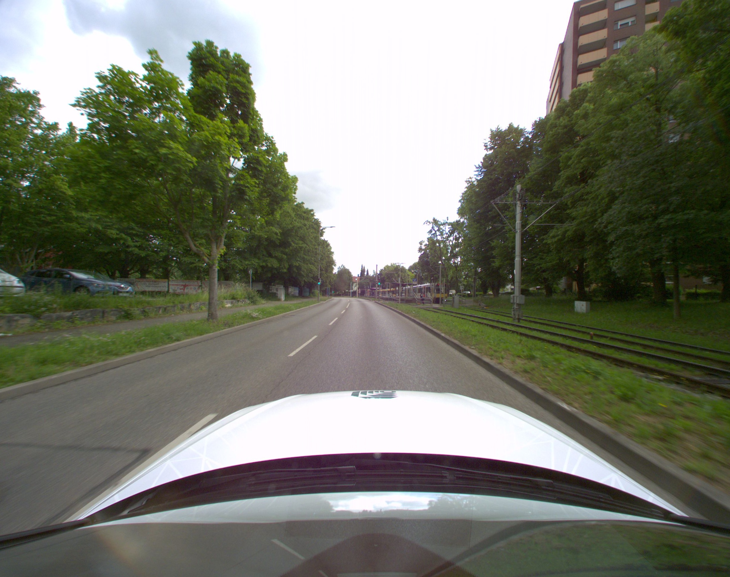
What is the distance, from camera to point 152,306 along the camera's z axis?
1278cm

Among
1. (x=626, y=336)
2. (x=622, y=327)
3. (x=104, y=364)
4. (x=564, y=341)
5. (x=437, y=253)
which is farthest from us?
(x=437, y=253)

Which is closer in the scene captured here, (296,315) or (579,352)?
(579,352)

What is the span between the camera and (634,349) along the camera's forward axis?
810 cm

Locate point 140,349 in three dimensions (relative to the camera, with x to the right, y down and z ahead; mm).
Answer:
(-5457, 1464, 6500)

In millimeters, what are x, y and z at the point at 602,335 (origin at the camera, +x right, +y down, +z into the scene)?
(9459, 1941, 11110)

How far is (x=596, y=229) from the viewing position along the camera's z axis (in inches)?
748

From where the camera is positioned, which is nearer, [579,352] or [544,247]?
[579,352]

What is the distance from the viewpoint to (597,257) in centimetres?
1880

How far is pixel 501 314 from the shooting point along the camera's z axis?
70.5 feet

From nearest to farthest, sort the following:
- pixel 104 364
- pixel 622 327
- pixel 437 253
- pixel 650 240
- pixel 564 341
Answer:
pixel 104 364
pixel 564 341
pixel 650 240
pixel 622 327
pixel 437 253

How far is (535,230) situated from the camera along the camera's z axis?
24982mm

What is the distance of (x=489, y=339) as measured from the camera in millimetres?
7085

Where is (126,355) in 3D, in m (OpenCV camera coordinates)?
(-5.32, 1.48, 5.95)

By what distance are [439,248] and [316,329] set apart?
55246mm

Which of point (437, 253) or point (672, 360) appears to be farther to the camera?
point (437, 253)

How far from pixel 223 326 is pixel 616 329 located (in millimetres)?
17724

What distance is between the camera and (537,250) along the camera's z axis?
26116mm

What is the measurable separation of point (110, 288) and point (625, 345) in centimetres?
1936

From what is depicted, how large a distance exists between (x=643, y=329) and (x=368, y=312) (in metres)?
13.9

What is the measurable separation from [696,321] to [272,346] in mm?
18494

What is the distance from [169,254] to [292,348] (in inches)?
996

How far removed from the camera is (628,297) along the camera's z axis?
2463cm
